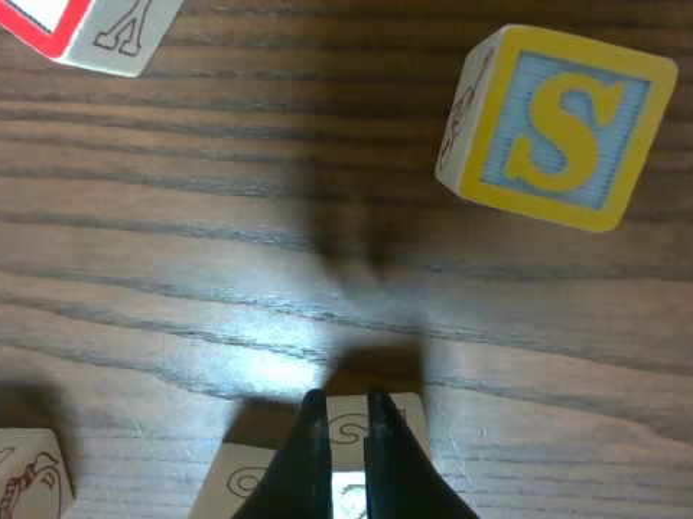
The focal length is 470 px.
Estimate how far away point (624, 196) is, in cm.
8.2
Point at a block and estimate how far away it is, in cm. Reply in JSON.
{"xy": [563, 94], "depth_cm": 7.8}
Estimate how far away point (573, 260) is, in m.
0.115
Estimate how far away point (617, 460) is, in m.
0.129
